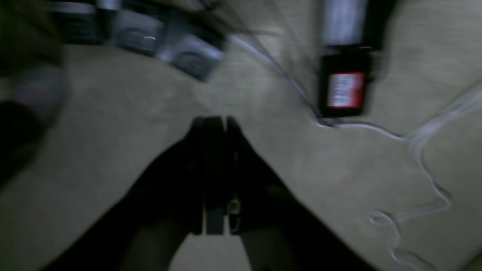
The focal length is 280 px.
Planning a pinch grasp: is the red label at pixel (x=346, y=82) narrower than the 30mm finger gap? No.
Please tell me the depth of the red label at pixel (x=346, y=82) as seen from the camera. Roughly 53.8cm from the viewpoint.
